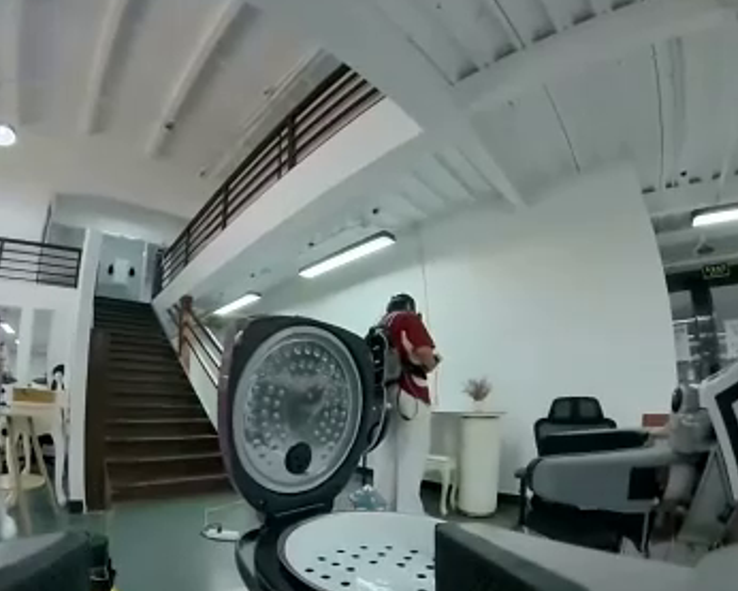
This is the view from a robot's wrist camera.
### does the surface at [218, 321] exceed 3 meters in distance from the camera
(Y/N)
Y

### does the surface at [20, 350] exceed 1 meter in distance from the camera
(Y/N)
Y

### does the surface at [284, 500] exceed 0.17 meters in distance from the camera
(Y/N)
Y

